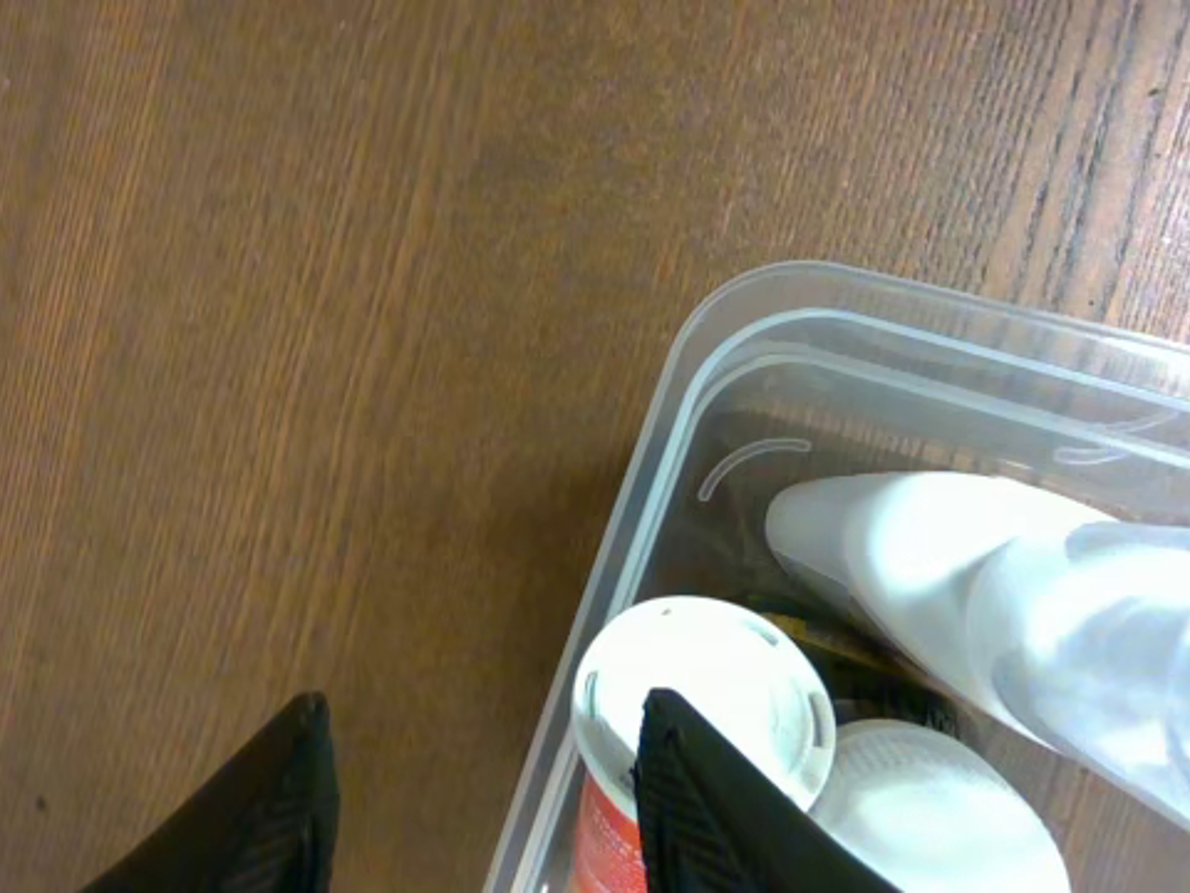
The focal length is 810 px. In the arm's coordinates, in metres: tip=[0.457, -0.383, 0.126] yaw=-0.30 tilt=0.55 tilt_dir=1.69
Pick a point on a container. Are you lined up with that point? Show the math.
Container: at (873, 405)
Going straight down, the gripper lands at: (539, 668)
Gap right in the picture ≈ 0.070 m
Gap up in the picture ≈ 0.051 m
Picture right, in the arm's axes = (cos(yaw), sin(yaw)) = (cos(-0.30), sin(-0.30)) = (0.955, -0.296)
Picture up, in the arm's axes = (-sin(yaw), cos(yaw)) = (0.296, 0.955)
Move = gap right · picture right + gap up · picture up = 0.070 · (0.955, -0.296) + 0.051 · (0.296, 0.955) = (0.082, 0.028) m
Goal = tip + move = (0.457, -0.383) + (0.082, 0.028) = (0.539, -0.355) m
Distance to move = √(0.082² + 0.028²) = 0.087 m
Lined up (within 0.02 m)? 0.087 ≥ 0.02, so no
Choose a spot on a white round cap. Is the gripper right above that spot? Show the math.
White round cap: at (685, 643)
Going straight down, the gripper lands at: (539, 668)
Gap right in the picture ≈ 0.023 m
Gap up in the picture ≈ 0.007 m
Picture right, in the arm's axes = (cos(yaw), sin(yaw)) = (cos(-0.30), sin(-0.30)) = (0.955, -0.296)
Picture up, in the arm's axes = (-sin(yaw), cos(yaw)) = (0.296, 0.955)
Move = gap right · picture right + gap up · picture up = 0.023 · (0.955, -0.296) + 0.007 · (0.296, 0.955) = (0.024, 0.000) m
Goal = tip + move = (0.457, -0.383) + (0.024, 0.000) = (0.481, -0.383) m
Distance to move = √(0.024² + 0.000²) = 0.024 m
Lined up (within 0.02 m)? 0.024 ≥ 0.02, so no
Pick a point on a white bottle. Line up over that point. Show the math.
White bottle: at (883, 537)
Going straight down, the gripper lands at: (539, 668)
Gap right in the picture ≈ 0.051 m
Gap up in the picture ≈ 0.022 m
Picture right, in the arm's axes = (cos(yaw), sin(yaw)) = (cos(-0.30), sin(-0.30)) = (0.955, -0.296)
Picture up, in the arm's axes = (-sin(yaw), cos(yaw)) = (0.296, 0.955)
Move = gap right · picture right + gap up · picture up = 0.051 · (0.955, -0.296) + 0.022 · (0.296, 0.955) = (0.055, 0.006) m
Goal = tip + move = (0.457, -0.383) + (0.055, 0.006) = (0.512, -0.377) m
Distance to move = √(0.055² + 0.006²) = 0.055 m
Lined up to begin with (within 0.02 m)? 0.055 ≥ 0.02, so no
